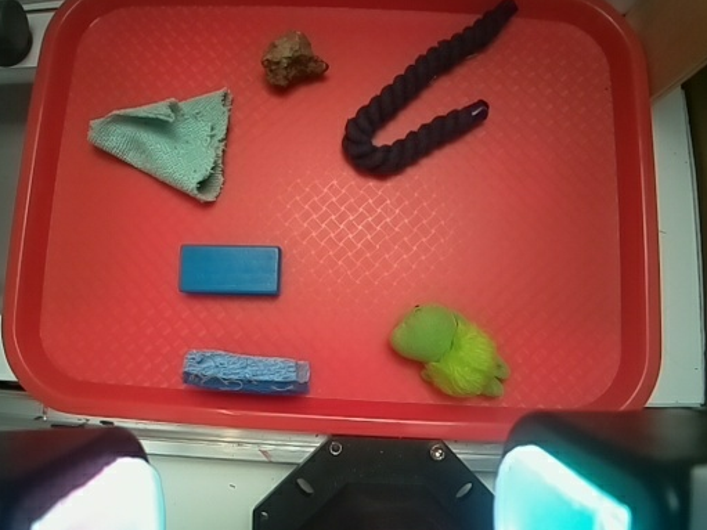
1. What's the distance to point x=195, y=175 from the camera position? Use inches. Just the number.
10.9
2. If I'm looking through this camera, how far away is point x=241, y=478? Use inches. Just the number.
10.6
3. Estimate how far from the lens point x=74, y=46 is. Use inches. Just the number.
12.1
4. What's the z-distance of the cloth at x=172, y=136 from the camera? Use inches. Just the number.
11.0
5. Distance of point x=338, y=194 from the lens? Use inches. Just the number.
11.7
